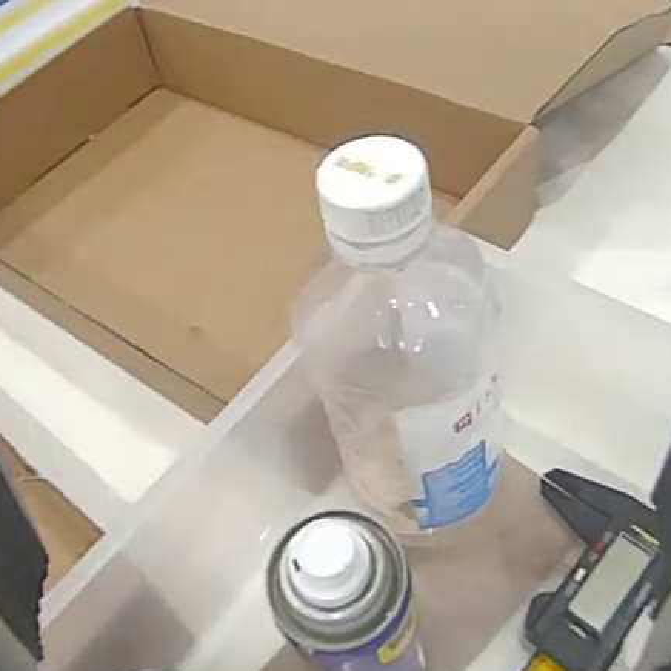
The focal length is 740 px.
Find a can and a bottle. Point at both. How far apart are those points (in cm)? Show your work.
Can: pixel (337, 574), depth: about 21.4 cm
Bottle: pixel (391, 320), depth: about 21.9 cm
Difference across the image: about 7.5 cm
Depth difference = 21.9 - 21.4 = 0.5 cm
Total distance = sqrt(difference across the image^2 + depth difference^2) = sqrt(7.5^2 + 0.5^2) = 7.5 cm
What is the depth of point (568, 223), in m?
0.423
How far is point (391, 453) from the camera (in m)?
0.258
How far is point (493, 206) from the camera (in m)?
0.376
